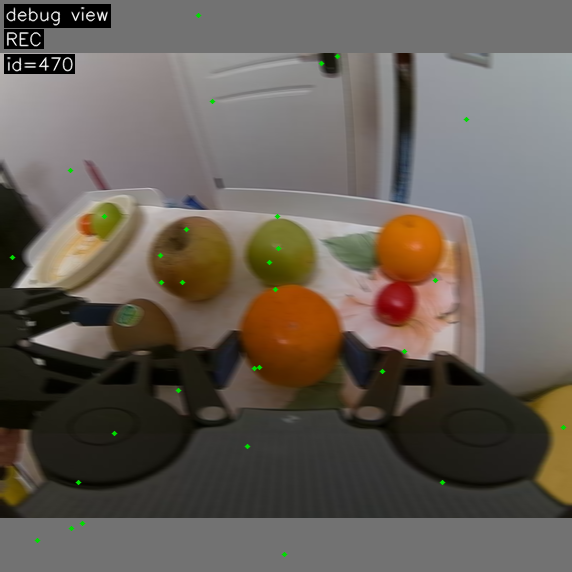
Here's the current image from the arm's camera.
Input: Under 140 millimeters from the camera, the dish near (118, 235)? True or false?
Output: false
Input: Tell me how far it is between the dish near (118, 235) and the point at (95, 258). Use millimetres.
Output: roughly 44 millimeters
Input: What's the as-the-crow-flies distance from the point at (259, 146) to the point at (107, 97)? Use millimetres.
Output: roughly 756 millimeters
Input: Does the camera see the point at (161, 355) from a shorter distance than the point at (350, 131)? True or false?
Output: true
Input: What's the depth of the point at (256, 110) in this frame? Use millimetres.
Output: roughly 1030 millimeters
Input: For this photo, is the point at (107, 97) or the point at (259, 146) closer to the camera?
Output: the point at (107, 97)
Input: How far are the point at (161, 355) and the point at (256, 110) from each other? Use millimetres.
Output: roughly 1175 millimeters
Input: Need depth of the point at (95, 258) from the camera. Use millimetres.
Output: roughly 256 millimeters
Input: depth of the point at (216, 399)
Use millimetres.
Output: roughly 64 millimeters
